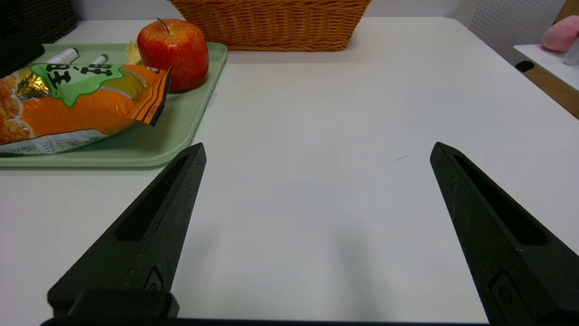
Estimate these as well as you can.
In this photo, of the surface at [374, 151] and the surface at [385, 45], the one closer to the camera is the surface at [374, 151].
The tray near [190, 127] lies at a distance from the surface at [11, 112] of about 144 millimeters.
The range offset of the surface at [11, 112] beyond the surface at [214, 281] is 66 millimeters.
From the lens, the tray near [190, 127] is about 292 millimeters away.
